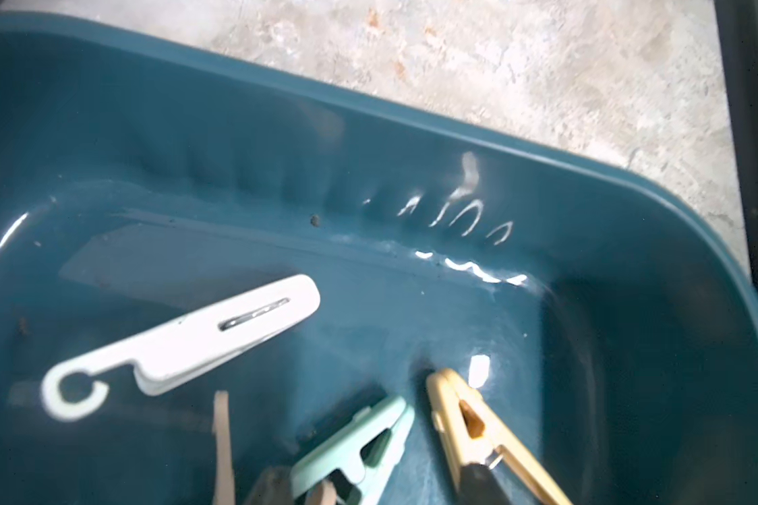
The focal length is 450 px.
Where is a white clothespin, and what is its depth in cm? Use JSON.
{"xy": [171, 353], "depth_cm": 14.1}
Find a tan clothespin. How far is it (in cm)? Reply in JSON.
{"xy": [477, 435], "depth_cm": 15.4}
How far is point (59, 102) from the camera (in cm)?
12.9
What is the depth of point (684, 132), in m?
0.253
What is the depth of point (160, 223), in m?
0.160
